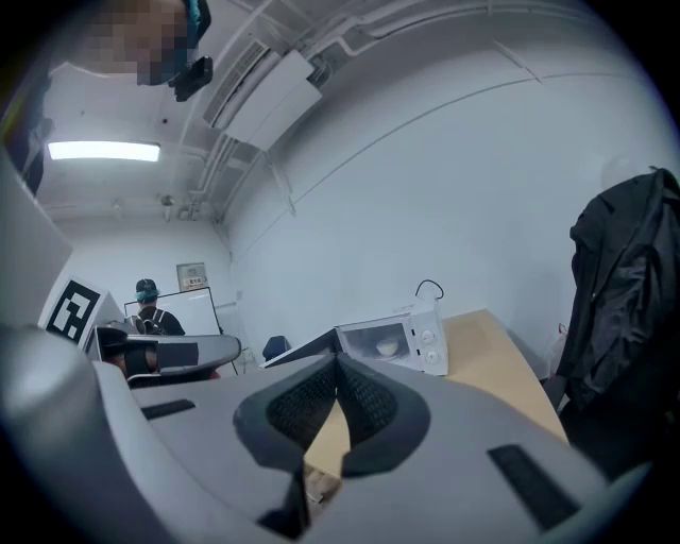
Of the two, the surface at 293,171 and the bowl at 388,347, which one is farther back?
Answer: the surface at 293,171
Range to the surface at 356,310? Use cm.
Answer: 119.8 centimeters
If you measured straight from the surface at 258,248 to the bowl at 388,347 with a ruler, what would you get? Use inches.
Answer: 71.4 inches
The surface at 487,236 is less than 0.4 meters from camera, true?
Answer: no
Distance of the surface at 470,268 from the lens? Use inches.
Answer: 30.7 inches
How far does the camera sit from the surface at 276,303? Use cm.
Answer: 170.9 centimeters
